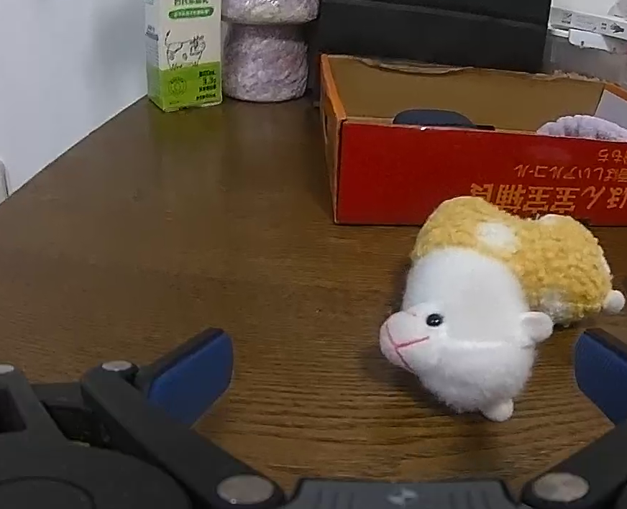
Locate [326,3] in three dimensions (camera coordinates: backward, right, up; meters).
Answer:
(-0.537, 0.007, 0.270)

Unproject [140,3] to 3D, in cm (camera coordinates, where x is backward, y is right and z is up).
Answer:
(-66.4, -25.4, 33.7)

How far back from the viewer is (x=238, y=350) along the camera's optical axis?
0.248m

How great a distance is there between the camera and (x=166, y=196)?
385 millimetres

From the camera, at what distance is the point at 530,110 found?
0.535 metres

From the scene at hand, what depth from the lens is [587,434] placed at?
197mm

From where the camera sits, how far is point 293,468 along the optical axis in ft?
0.625

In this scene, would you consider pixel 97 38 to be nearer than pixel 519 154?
No

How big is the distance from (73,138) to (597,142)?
74.6 centimetres

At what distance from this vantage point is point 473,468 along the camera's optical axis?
18.9cm

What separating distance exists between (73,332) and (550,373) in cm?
23.2

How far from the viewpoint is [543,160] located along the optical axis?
0.328m

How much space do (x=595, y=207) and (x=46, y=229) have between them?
0.389 metres

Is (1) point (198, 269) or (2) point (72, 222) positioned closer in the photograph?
(1) point (198, 269)

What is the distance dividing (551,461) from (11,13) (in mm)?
886

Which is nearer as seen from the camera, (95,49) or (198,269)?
(198,269)

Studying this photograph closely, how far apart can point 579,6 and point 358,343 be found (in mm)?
596

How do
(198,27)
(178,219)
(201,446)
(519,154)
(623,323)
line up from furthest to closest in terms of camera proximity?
1. (198,27)
2. (178,219)
3. (519,154)
4. (623,323)
5. (201,446)

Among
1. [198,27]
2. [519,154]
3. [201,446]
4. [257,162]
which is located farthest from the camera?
[198,27]

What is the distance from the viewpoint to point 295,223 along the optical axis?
1.169 feet

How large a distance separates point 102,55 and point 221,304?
59.3cm

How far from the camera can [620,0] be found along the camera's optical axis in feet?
1.870

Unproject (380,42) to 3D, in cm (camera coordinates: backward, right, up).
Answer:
(-55.1, 6.9, 23.1)
